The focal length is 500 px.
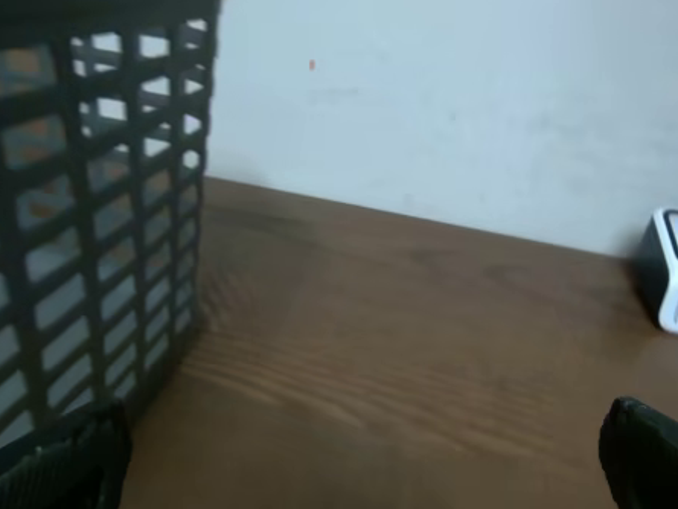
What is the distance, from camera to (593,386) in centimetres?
39.2

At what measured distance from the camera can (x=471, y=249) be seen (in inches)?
22.68

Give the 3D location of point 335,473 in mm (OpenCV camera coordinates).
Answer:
(-1, 134, 304)

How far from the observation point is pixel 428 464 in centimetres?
31.7

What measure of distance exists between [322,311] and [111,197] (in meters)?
0.25

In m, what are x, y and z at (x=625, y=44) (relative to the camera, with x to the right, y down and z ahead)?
(0.300, -0.219, 0.497)

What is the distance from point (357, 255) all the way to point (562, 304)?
21.7 centimetres

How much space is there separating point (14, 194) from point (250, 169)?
523mm

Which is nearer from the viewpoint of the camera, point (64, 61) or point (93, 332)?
point (64, 61)

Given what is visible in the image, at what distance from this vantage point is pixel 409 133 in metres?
0.60

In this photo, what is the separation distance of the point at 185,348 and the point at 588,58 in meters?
0.49

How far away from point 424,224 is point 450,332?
21.2 cm

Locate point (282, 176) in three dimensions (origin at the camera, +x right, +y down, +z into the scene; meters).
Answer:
(-0.075, -0.105, 0.669)

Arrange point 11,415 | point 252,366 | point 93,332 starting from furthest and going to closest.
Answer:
point 252,366 > point 93,332 > point 11,415

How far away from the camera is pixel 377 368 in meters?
0.39

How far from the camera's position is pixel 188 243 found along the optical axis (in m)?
0.31

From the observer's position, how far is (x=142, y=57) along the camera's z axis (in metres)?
0.21

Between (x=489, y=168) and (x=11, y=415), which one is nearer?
(x=11, y=415)

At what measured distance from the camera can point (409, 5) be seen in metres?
0.53

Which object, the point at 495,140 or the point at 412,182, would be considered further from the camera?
the point at 412,182

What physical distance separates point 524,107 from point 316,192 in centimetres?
28.1

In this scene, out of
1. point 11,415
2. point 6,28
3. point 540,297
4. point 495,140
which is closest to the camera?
point 6,28

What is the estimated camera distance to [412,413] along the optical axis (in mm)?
351
